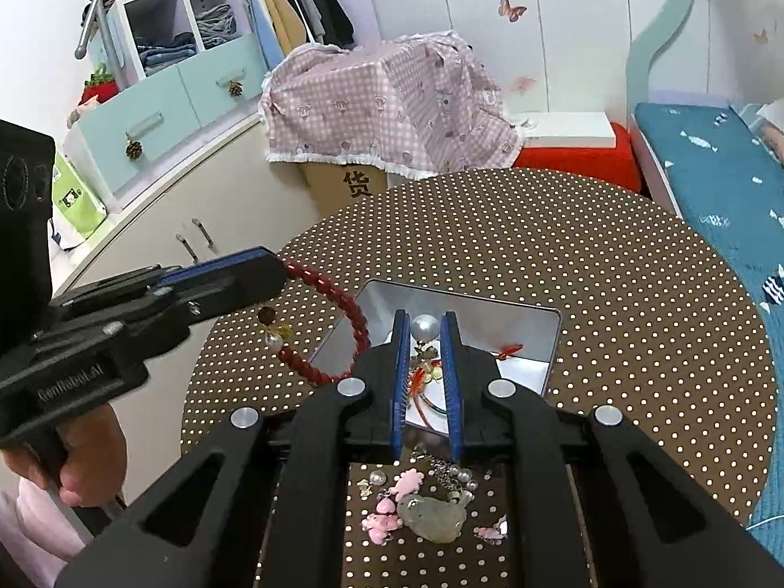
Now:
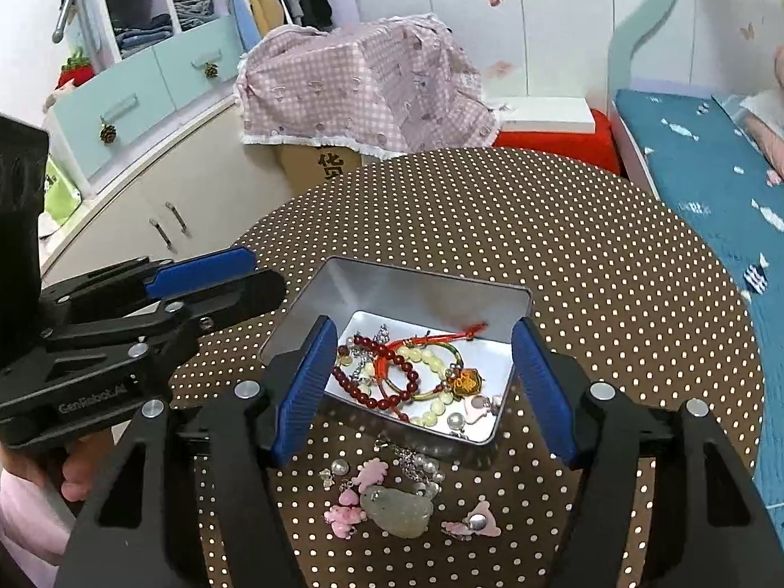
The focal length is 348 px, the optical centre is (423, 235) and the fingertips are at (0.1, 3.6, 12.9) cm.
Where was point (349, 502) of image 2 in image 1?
[386, 511]
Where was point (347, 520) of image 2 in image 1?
[384, 527]
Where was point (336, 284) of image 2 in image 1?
[375, 305]
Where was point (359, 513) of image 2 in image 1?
[396, 520]
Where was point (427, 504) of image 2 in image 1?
[460, 511]
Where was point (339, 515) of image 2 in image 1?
[376, 523]
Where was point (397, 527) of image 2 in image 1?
[432, 533]
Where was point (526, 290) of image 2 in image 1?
[555, 310]
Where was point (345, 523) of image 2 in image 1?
[382, 530]
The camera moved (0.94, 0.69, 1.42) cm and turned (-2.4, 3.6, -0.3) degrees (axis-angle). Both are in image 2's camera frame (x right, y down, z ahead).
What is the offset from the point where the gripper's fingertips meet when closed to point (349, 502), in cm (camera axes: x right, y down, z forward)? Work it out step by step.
Same point in image 1: (386, 511)
Lens distortion: too large to triangulate
Depth ≈ 15.8 cm
Right of the camera ≈ -4.4 cm
Down from the camera ≈ 15.9 cm
Offset = (right, down, depth) - fingertips = (-4.4, 15.9, 15.8) - (0.1, 3.6, 12.9) = (-4.5, 12.3, 2.9) cm
Is that point where the fingertips would close? no
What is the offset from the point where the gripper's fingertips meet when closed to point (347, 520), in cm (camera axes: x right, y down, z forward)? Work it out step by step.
Same point in image 1: (384, 527)
Lens distortion: too large to triangulate
Depth ≈ 14.5 cm
Right of the camera ≈ -4.3 cm
Down from the camera ≈ 16.3 cm
Offset = (right, down, depth) - fingertips = (-4.3, 16.3, 14.5) - (0.1, 3.6, 12.9) = (-4.4, 12.7, 1.6) cm
Is that point where the fingertips would close? no
